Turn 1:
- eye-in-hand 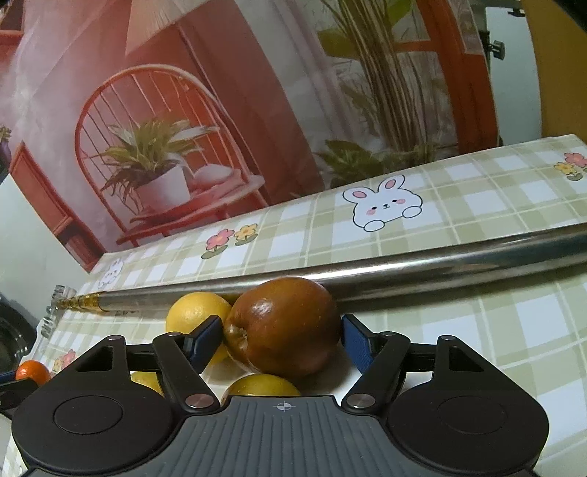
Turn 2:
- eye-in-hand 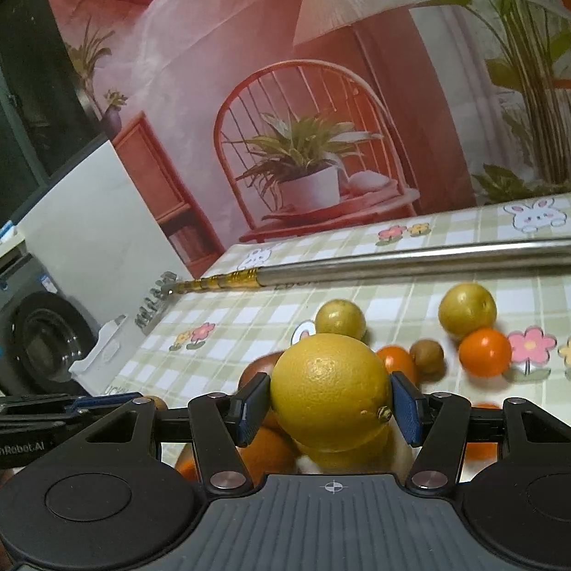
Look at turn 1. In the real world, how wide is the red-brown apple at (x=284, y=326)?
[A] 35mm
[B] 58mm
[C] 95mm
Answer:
B
